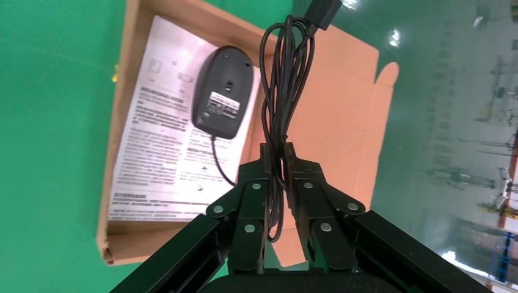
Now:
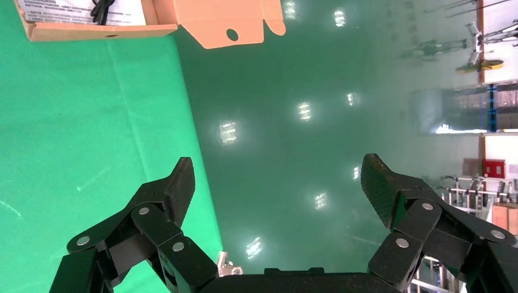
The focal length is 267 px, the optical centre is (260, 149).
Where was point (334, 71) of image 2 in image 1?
hidden
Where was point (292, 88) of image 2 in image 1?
hidden
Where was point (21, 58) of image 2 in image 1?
[79, 266]
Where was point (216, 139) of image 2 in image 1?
out of view
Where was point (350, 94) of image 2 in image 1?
hidden
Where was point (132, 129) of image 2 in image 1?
out of view
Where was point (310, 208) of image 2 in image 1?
out of view
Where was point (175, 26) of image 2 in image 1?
hidden
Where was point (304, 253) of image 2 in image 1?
out of view
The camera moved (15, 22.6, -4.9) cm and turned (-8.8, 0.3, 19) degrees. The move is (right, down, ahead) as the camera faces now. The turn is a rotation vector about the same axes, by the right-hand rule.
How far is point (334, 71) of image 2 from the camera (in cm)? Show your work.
In image 1: hidden, so can't triangulate
Depth by eye ≈ 80.4 cm
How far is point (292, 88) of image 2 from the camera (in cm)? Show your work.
In image 1: hidden, so can't triangulate
Depth by eye ≈ 66.5 cm
